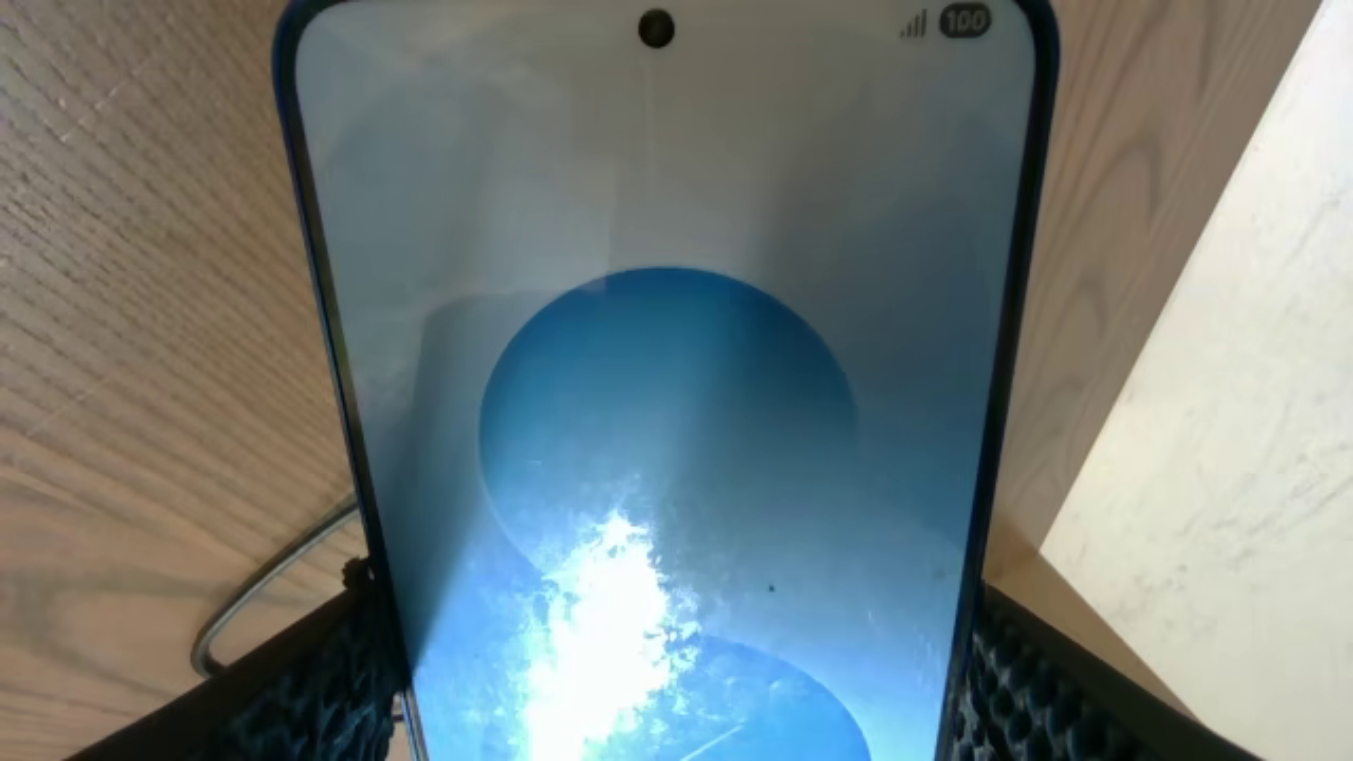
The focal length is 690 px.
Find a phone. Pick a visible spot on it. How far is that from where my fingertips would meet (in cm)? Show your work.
Where the fingertips would meet: at (675, 624), depth ~ 9.5 cm
Phone: at (669, 210), depth ~ 6.9 cm
Forward = object depth - fingertip depth = 6.9 - 9.5 = -2.6 cm
Right of the fingertips ~ 0.0 cm
Down from the fingertips ~ -5.1 cm
Straight-line distance = sqrt(forward**2 + right**2 + down**2) = sqrt((-2.6)**2 + 0.0**2 + (-5.1)**2) = 5.7 cm
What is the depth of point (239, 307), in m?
0.181
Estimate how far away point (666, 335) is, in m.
0.074
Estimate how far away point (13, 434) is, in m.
0.177
